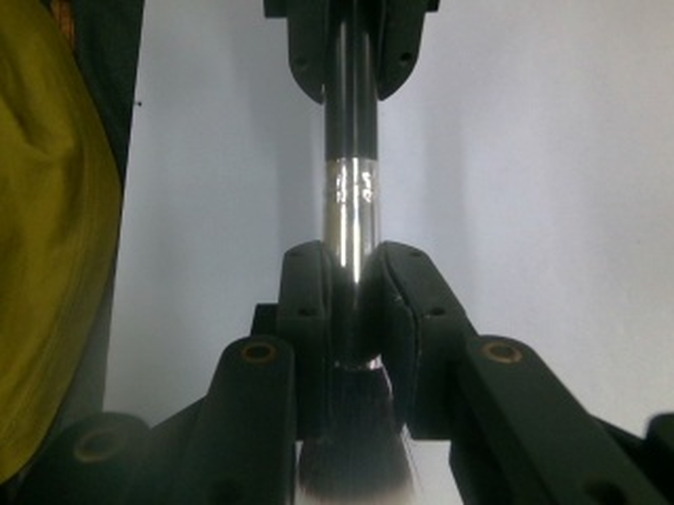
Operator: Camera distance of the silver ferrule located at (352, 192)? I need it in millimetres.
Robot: 84 mm, roughly.
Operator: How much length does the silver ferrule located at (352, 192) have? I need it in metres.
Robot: It comes to about 0.022 m.
